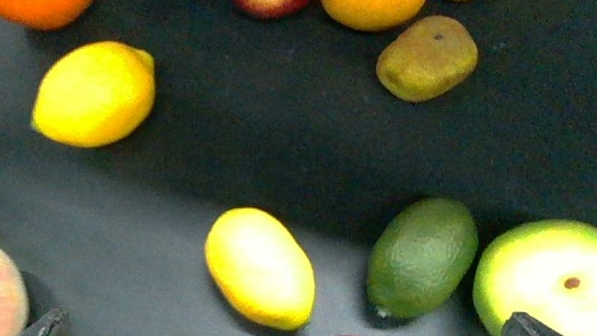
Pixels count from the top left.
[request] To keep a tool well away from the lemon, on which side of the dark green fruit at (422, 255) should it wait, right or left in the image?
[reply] Right
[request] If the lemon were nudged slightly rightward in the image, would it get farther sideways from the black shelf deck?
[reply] No
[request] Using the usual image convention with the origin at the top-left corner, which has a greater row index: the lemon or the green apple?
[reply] The green apple
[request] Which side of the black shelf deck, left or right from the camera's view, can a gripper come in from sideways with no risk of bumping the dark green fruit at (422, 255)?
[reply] Left
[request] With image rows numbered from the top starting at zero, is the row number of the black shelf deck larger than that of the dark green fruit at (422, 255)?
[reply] No
